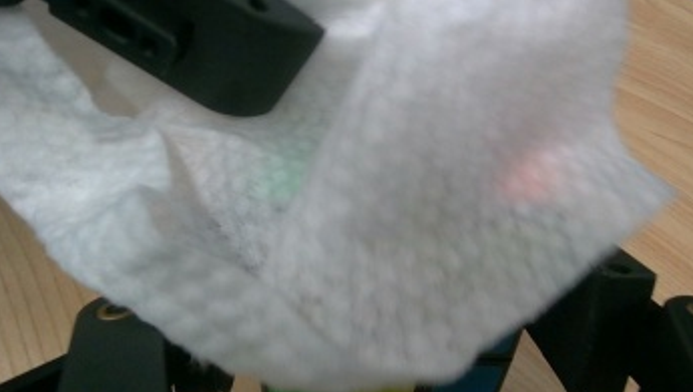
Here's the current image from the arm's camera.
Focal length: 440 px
### In this picture, how far from the camera is the spot at x=519, y=380? A rough figure will do.
Depth: 5 inches.

### In this picture, how far from the camera is the spot at x=635, y=69? A rough figure will do.
Depth: 10 inches.

### Which sits further from the lens, the spot at x=651, y=27 or the spot at x=221, y=71?
The spot at x=651, y=27 lies farther out.

